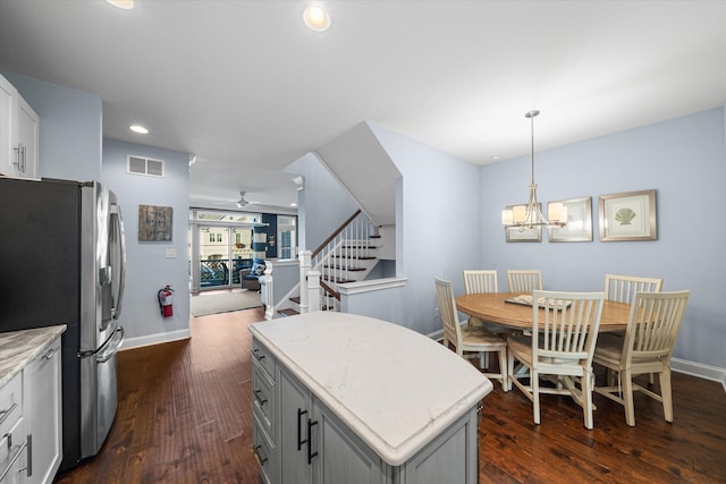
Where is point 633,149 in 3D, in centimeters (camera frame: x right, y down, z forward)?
(309, -106, 313)

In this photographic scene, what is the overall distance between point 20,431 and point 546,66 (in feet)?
12.0

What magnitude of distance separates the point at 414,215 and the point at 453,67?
70.0 inches

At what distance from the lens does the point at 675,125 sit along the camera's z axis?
2.88m

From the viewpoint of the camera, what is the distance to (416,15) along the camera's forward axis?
1592mm

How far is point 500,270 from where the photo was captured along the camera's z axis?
430cm

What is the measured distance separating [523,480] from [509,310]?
3.98 ft

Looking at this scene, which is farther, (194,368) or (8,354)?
(194,368)

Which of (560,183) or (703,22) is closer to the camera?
(703,22)

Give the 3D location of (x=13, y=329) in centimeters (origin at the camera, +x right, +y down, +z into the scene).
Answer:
(-188, 47, 147)

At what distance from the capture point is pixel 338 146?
3.56 metres

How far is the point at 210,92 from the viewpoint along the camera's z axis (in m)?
2.36

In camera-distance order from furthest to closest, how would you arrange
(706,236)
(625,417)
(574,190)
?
1. (574,190)
2. (706,236)
3. (625,417)

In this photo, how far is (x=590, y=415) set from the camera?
1.95 m

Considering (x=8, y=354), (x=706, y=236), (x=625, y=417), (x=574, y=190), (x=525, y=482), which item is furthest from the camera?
(x=574, y=190)

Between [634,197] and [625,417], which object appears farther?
[634,197]

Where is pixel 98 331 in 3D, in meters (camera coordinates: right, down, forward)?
(-1.65, 0.56, 1.71)

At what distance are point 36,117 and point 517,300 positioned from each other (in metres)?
4.32

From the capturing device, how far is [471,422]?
0.88m

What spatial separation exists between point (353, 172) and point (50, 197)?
2923 millimetres

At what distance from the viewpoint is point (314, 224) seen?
5.38 m

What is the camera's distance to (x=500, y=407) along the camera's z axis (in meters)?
2.25

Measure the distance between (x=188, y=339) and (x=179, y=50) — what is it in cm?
355
